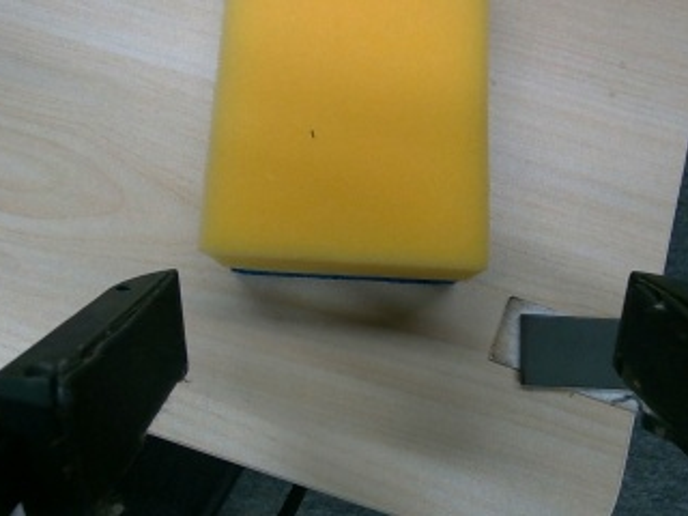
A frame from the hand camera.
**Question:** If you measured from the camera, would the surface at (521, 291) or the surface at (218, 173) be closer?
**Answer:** surface at (218, 173)

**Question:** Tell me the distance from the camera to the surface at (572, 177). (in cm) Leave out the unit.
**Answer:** 14.7

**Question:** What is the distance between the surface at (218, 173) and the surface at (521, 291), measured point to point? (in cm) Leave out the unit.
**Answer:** 9.4

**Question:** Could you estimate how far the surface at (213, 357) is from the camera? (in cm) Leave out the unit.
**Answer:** 13.9

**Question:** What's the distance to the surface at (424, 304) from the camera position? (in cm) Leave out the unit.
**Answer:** 14.0

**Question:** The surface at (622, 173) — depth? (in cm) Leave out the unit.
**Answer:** 14.6

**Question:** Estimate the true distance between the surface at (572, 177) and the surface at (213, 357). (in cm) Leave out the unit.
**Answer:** 12.5

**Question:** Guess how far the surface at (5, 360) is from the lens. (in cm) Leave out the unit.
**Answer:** 13.9

